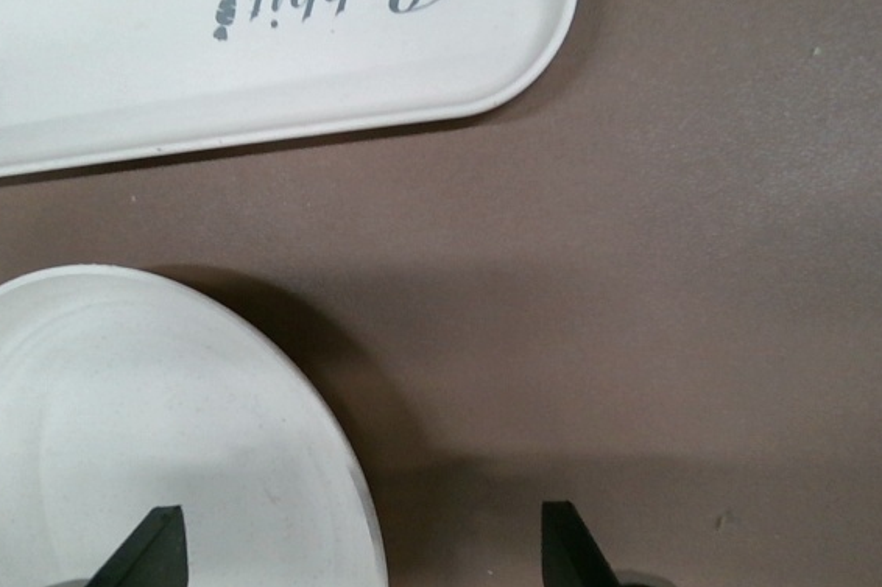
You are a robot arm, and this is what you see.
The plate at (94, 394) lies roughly 119 millimeters from the fingertips.
